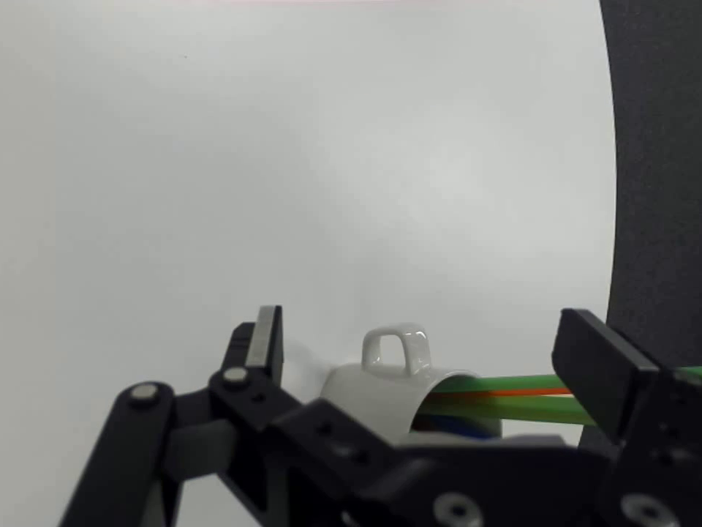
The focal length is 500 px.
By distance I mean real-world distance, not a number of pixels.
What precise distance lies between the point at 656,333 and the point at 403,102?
2307 millimetres

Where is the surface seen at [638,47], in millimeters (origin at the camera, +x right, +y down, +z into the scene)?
(1203, -909, 2190)

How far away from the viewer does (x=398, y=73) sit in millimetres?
424

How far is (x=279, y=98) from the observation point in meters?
0.356

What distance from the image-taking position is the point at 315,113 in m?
0.375

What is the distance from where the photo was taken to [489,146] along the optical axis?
19.39 inches

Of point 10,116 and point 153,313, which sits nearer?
point 10,116

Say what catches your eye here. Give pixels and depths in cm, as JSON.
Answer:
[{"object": "straws", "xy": [507, 384], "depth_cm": 30.8}, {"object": "mug", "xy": [365, 398], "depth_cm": 32.9}]

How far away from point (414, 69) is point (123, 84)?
0.805ft

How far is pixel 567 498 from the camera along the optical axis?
79mm

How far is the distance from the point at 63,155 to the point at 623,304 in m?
2.249

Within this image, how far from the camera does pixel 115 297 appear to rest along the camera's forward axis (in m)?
0.291

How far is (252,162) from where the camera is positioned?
343 millimetres

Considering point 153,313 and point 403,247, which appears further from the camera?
point 403,247

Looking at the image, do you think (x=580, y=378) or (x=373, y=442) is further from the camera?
(x=580, y=378)

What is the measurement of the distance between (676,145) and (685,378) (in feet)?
8.995

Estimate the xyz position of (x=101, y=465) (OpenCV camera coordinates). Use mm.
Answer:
(-43, 35, 84)

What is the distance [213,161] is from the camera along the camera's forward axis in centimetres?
32.6
